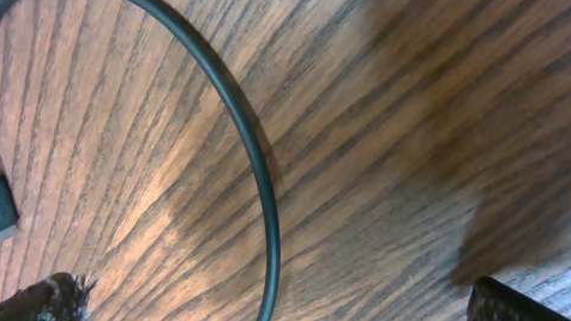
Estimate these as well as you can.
Prompt: Along the viewing direction, how far away is the spot at <264, 246>?
Response: About 12.4 centimetres.

Prompt: Tell me the distance from the camera to the spot at <70, 139>.
Response: About 13.4 centimetres.

Prompt: What distance separates the spot at <252, 38> from the camera?
Response: About 9.5 centimetres.

Prompt: Of the spot at <347, 197> and the spot at <12, 291>, which has the smaller depth?
Response: The spot at <347, 197>.

Prompt: How far is the spot at <70, 139> to the spot at <264, 246>?
Response: About 7.7 centimetres.

Prompt: I'd like the distance from the camera to the spot at <359, 143>.
Response: About 9.7 centimetres.

Prompt: distance camera the spot at <546, 169>
Response: About 8.5 centimetres.

